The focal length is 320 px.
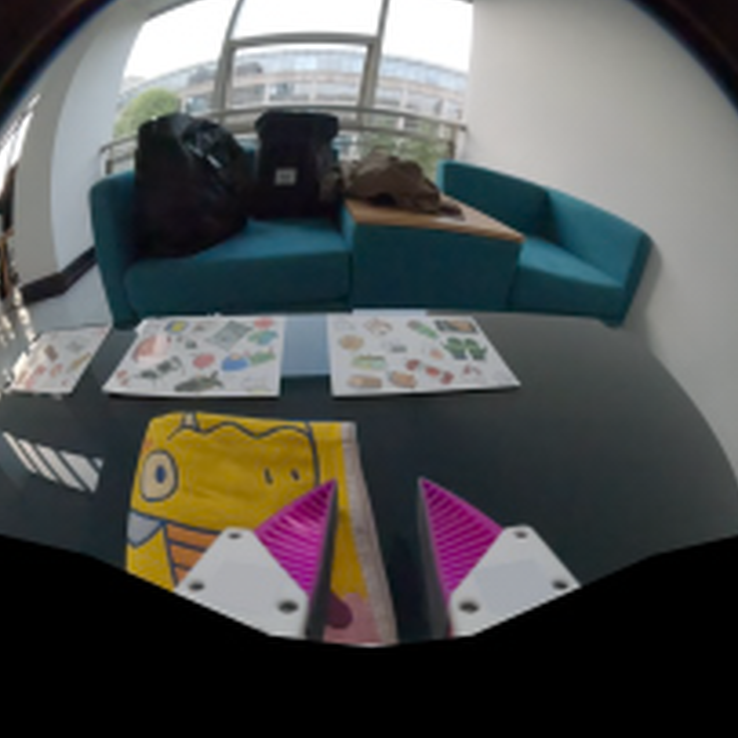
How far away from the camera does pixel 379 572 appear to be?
169mm

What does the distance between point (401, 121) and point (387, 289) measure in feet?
7.389

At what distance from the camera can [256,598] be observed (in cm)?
6.5

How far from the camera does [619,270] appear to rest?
2.889 feet

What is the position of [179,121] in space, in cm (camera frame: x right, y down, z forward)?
(-45.8, -58.6, 46.6)

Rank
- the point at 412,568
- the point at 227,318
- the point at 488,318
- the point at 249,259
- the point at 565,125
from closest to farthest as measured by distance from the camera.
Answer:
the point at 412,568
the point at 227,318
the point at 488,318
the point at 249,259
the point at 565,125

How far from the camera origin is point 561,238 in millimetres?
1177

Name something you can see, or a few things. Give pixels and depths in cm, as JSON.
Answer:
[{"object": "striped cloth", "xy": [230, 481], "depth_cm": 18.7}, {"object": "teal sofa", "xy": [565, 245], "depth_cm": 116.2}, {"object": "dark table", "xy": [601, 445], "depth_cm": 27.1}]

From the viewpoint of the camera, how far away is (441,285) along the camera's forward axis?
30.08 inches

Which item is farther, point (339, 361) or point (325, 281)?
point (325, 281)

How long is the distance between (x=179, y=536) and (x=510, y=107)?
2440 millimetres

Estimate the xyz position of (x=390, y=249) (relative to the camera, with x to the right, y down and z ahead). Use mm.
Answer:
(50, -274, 692)

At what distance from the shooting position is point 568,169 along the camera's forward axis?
112.0cm

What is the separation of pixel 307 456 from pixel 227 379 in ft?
0.458

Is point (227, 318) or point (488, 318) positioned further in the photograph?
point (488, 318)

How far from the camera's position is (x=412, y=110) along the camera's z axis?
6.496 feet

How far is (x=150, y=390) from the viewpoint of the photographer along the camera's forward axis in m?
0.271

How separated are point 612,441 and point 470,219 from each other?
70.3cm
